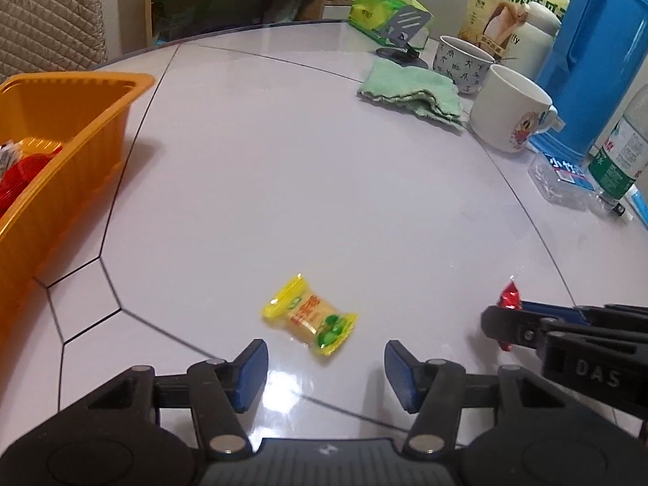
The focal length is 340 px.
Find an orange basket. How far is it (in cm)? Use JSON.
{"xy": [79, 112], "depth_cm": 21.3}
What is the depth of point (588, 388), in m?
0.099
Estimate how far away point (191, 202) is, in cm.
22.5
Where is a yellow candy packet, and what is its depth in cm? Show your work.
Pixel: (307, 316)
Opposite edges: (278, 292), (344, 340)
Span in pixels = sqrt((344 - 278)^2 + (340 - 292)^2) = 82 px
Real span: about 4.5 cm
Depth = focal length * real span / span in pixels = 340 * 4.5 / 82 = 18.7 cm
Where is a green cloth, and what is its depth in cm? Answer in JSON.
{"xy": [426, 93], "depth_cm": 33.1}
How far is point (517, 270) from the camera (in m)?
0.247
